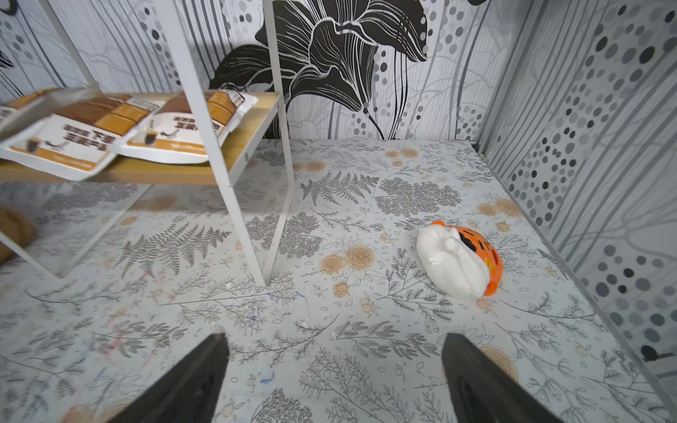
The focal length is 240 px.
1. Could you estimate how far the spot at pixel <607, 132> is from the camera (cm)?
The camera is 33 cm from the spot at pixel <607, 132>.
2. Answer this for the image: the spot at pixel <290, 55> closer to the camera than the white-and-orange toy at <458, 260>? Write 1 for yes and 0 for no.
0
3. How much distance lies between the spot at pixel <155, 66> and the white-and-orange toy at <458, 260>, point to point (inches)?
Around 27 in, point to point.
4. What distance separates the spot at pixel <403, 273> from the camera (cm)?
Somewhere near 32 cm.
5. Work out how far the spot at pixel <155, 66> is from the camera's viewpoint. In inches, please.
Estimated at 21 in.
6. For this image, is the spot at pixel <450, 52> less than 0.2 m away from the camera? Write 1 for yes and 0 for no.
0
